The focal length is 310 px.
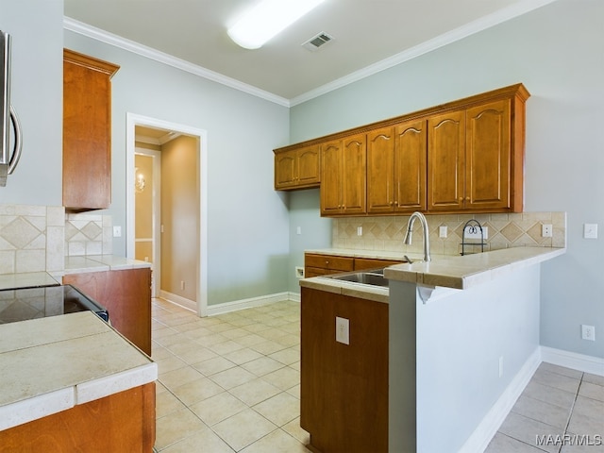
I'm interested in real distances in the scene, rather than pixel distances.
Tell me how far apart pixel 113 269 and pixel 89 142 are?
3.26 feet

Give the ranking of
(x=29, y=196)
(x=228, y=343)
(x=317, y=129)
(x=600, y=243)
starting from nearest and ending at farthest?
(x=29, y=196)
(x=600, y=243)
(x=228, y=343)
(x=317, y=129)

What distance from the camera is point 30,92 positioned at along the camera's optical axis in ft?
5.92

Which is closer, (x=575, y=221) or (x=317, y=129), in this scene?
(x=575, y=221)

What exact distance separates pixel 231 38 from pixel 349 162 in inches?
72.2

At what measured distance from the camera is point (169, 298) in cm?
514

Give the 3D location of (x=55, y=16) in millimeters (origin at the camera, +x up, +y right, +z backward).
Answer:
(1246, -1465, -1866)

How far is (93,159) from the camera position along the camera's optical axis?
2.40 meters

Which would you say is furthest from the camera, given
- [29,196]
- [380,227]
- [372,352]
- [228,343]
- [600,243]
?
[380,227]

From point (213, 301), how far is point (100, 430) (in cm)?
379

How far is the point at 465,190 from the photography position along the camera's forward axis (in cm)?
287

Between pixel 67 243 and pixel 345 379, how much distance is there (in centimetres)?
280

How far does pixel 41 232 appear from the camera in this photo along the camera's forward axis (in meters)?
1.88

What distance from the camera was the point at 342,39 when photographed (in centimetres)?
335

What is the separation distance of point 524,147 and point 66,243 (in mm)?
4235

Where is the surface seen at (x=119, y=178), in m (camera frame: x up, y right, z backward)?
(0.51, -1.94, -3.34)

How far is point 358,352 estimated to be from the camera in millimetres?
1435

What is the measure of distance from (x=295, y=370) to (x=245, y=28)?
3.15 metres

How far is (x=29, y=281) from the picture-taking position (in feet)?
5.00

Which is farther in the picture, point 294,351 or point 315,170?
point 315,170

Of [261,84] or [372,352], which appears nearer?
[372,352]

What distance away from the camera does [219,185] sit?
4.26m

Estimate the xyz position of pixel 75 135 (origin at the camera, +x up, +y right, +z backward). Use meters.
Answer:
(0.67, -1.67, -2.32)
